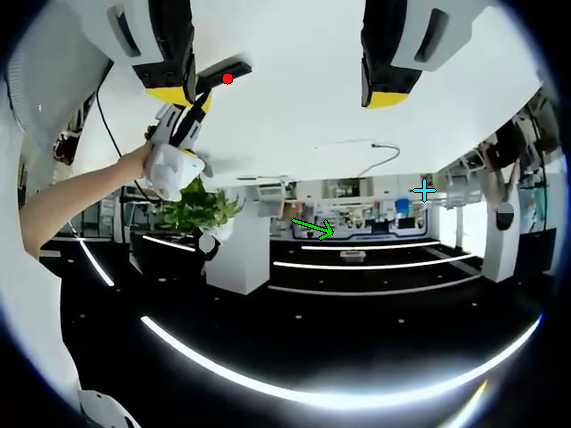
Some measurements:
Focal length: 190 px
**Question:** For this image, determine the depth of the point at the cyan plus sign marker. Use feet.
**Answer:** 6.9 feet.

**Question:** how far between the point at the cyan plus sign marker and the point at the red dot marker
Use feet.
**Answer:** 9.5 feet.

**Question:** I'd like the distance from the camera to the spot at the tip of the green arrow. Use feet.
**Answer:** 17.1 feet.

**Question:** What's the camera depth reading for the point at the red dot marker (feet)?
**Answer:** 0.8 feet.

